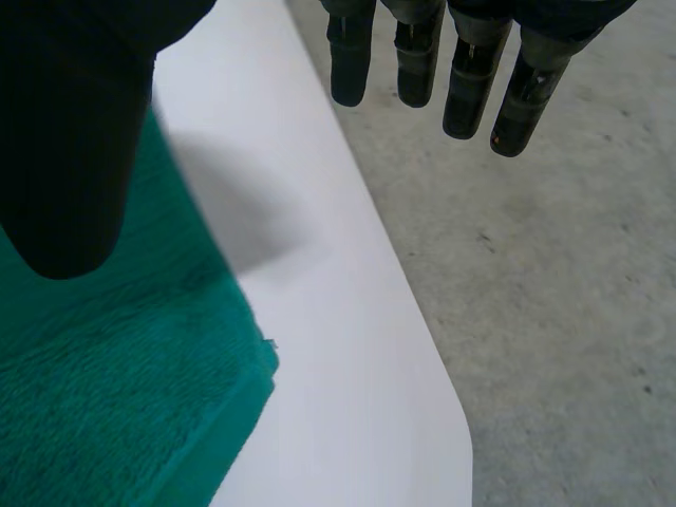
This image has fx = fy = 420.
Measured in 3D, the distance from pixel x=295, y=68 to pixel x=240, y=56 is 114 millimetres.
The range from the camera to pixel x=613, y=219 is 453 millimetres.
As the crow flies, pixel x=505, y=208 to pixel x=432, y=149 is 110 millimetres.
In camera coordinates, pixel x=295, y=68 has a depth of 463 millimetres.
